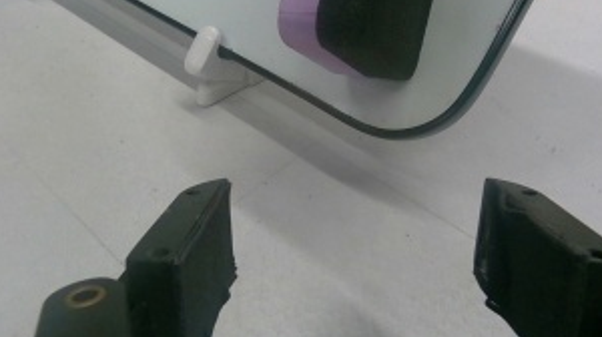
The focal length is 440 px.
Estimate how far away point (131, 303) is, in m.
0.07
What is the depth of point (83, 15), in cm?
26.5
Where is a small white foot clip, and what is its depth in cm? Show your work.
Pixel: (223, 77)
Edges: (200, 30), (230, 93)
Apparent size = √((230 − 200)² + (93 − 30)²) = 70 px
Real size ≈ 3.2 cm
Distance from the camera = focal length × real size ÷ apparent size = 440 × 3.2 ÷ 70 = 20.1 cm
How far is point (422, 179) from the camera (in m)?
0.18
